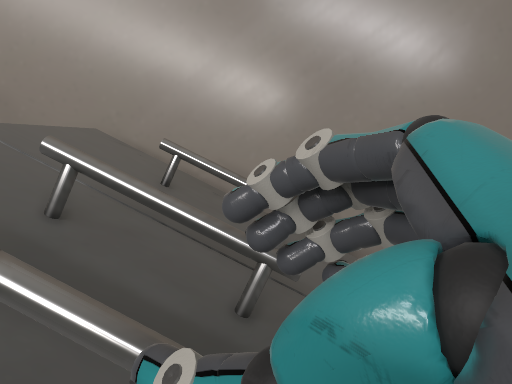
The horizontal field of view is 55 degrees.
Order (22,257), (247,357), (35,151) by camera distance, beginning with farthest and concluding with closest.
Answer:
(35,151) > (22,257) > (247,357)

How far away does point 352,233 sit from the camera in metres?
0.13

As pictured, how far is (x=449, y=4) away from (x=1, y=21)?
59.0 centimetres

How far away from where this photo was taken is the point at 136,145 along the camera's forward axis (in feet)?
2.18

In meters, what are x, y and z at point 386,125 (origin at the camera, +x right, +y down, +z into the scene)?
(0.164, -0.084, 0.616)

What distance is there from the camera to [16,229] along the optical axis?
10.10 inches

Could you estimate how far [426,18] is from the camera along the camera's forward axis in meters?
0.60

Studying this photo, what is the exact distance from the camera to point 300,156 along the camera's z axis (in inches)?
4.43

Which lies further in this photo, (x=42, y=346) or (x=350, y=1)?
(x=350, y=1)

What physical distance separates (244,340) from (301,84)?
0.43m

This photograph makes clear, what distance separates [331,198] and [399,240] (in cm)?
1.9

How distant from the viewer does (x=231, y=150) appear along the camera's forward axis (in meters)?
0.65

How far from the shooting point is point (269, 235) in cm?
12.9

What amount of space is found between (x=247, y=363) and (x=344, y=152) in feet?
0.16

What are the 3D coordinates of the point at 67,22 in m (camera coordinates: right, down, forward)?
(-0.255, -0.229, 0.662)

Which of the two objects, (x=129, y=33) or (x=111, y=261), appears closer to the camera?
(x=111, y=261)

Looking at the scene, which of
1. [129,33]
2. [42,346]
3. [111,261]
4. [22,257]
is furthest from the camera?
[129,33]

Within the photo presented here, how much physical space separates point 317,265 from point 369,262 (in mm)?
416

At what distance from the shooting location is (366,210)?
12.7 cm

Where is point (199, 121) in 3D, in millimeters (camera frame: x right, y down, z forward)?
(-75, -93, 650)

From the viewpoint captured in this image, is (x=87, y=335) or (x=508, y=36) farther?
(x=508, y=36)

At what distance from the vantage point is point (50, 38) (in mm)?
667
